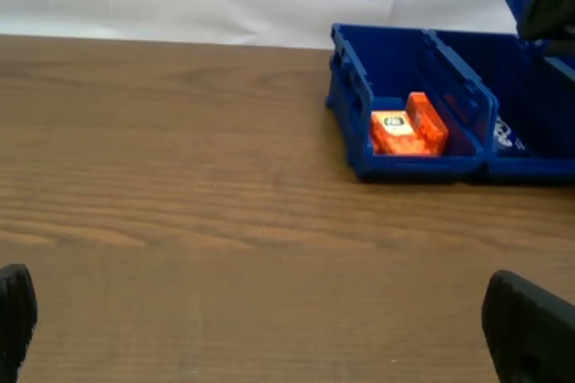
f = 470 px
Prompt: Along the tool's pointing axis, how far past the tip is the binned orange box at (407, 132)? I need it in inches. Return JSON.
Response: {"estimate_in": 11.3}

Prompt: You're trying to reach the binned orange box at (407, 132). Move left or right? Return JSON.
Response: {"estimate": "right"}

